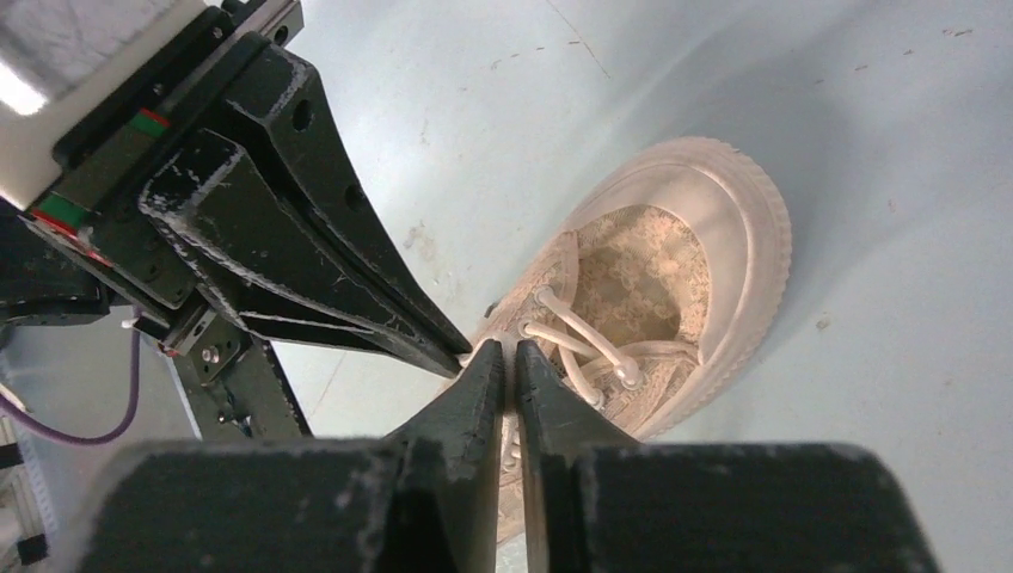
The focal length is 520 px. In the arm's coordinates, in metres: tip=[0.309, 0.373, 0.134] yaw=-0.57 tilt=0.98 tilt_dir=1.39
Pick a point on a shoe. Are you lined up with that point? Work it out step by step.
Shoe: at (642, 301)
Where the gripper would land if it went straight down: (590, 329)
Error right in the image ≈ 0.013 m
Error up in the image ≈ 0.009 m
Image right, in the arm's axes = (cos(yaw), sin(yaw)) = (cos(-0.57), sin(-0.57)) = (0.842, -0.540)
Image up, in the arm's axes = (-sin(yaw), cos(yaw)) = (0.540, 0.842)
Move = error right × image right + error up × image up = 0.013 × (0.842, -0.540) + 0.009 × (0.540, 0.842) = (0.016, 0.001) m
Goal = tip + move = (0.309, 0.373) + (0.016, 0.001) = (0.325, 0.374) m
Distance to move = √(0.016² + 0.001²) = 0.016 m
Lined up (within 0.02 m)? 0.016 < 0.02, so yes
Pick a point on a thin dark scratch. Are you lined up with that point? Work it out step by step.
Thin dark scratch: at (589, 50)
Where the gripper would land if it went straight down: (590, 329)
Error right in the image ≈ -0.019 m
Error up in the image ≈ 0.136 m
Image right, in the arm's axes = (cos(yaw), sin(yaw)) = (cos(-0.57), sin(-0.57)) = (0.842, -0.540)
Image up, in the arm's axes = (-sin(yaw), cos(yaw)) = (0.540, 0.842)
Move = error right × image right + error up × image up = -0.019 × (0.842, -0.540) + 0.136 × (0.540, 0.842) = (0.057, 0.125) m
Goal = tip + move = (0.309, 0.373) + (0.057, 0.125) = (0.366, 0.498) m
Distance to move = √(0.057² + 0.125²) = 0.137 m
Lined up (within 0.02 m)? 0.137 ≥ 0.02, so no
